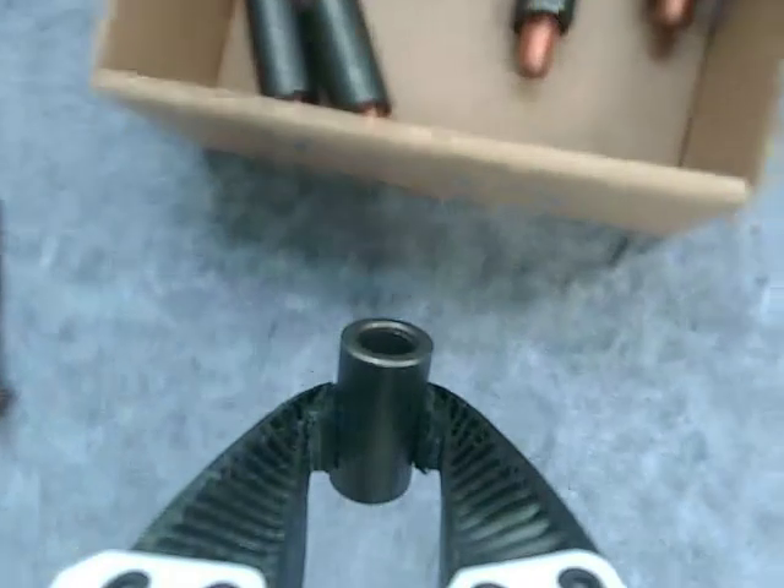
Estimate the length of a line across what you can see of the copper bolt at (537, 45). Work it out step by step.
Actual size ≈ 1.0 cm
Endpoints: (520, 40), (554, 50)
Size in the image = √((554 - 520)² + (50 - 40)²) = 35 px
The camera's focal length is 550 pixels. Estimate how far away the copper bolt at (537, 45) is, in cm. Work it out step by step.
Depth = focal length · actual size / size in the image = 550 · 1.0 / 35 = 15.7 cm
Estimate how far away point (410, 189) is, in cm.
17.0
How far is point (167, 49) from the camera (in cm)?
15.7
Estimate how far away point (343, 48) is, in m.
0.159
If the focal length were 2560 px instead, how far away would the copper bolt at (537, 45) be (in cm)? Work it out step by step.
Depth = focal length · actual size / size in the image = 2560 · 1.0 / 35 = 73.1 cm
